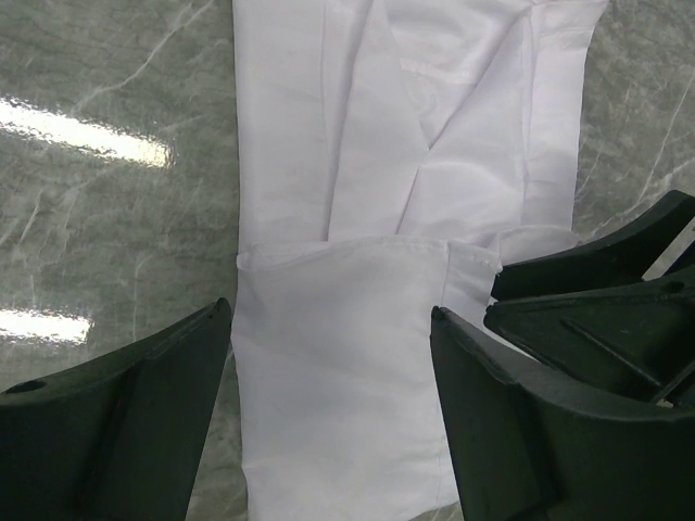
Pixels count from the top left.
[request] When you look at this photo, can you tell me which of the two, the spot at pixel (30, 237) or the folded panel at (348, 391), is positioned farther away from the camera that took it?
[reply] the folded panel at (348, 391)
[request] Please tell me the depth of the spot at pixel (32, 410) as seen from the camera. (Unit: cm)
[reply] 5.7 cm
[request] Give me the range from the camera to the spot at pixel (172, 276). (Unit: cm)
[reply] 24.1 cm
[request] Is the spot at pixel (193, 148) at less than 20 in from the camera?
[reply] yes
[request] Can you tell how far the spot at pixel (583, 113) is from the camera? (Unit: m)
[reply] 0.362 m
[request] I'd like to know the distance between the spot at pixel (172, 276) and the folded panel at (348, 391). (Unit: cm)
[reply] 13.0 cm
